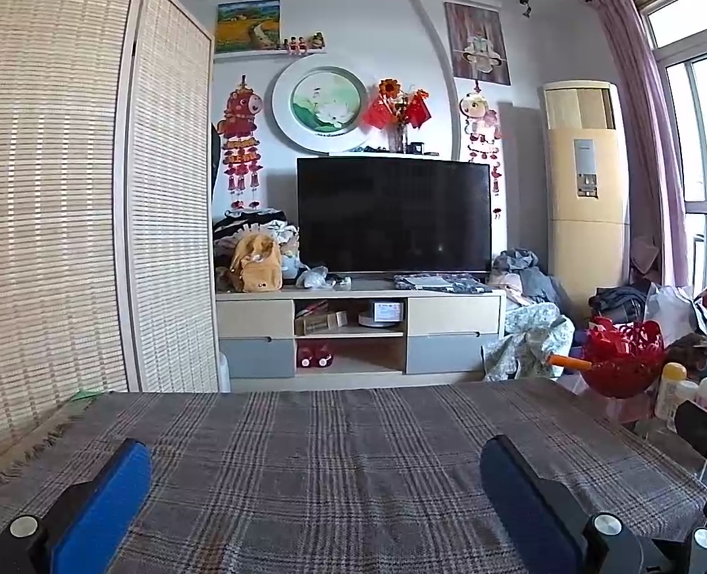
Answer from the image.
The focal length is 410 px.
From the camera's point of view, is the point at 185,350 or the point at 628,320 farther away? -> The point at 628,320
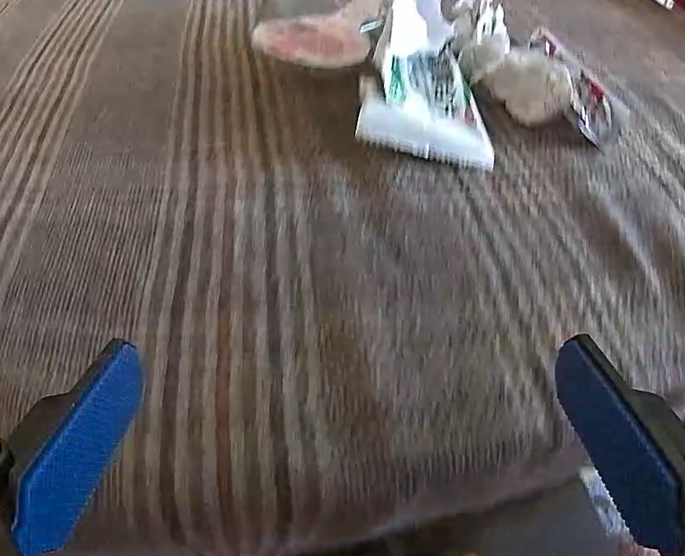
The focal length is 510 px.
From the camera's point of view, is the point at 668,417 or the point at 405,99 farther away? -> The point at 405,99
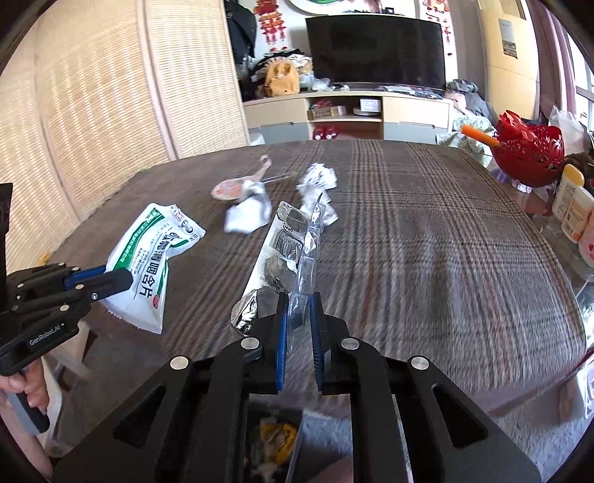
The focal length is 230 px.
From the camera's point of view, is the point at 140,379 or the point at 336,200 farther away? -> The point at 336,200
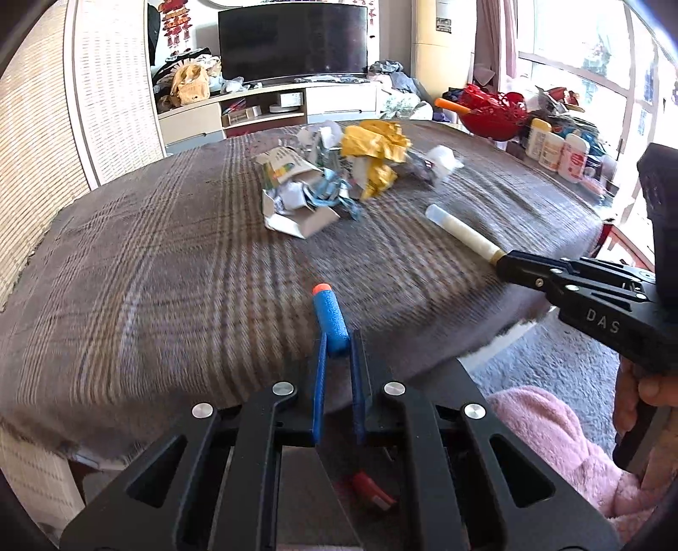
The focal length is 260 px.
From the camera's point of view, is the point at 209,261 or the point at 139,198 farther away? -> The point at 139,198
